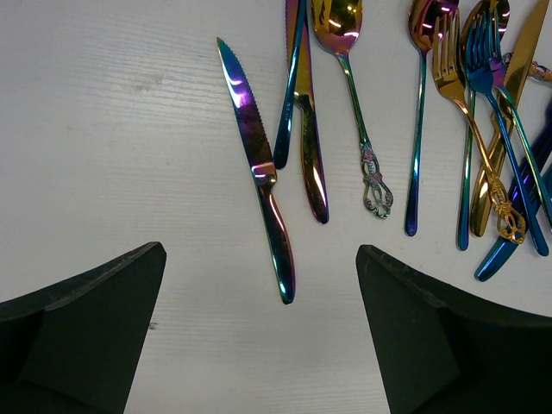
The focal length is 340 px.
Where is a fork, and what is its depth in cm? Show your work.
Position in the image: (447, 75)
Edge pixels: (438, 19), (506, 238)
Apparent size = sqrt((506 - 438)^2 + (238 - 19)^2) = 229 px
Physical size: about 19.3 cm
Distance = focal length * physical size / apparent size = 340 * 19.3 / 229 = 28.7 cm
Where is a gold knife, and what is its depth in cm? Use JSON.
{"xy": [526, 45], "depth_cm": 28.5}
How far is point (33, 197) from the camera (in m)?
0.25
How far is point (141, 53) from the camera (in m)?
0.25
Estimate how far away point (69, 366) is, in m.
0.08
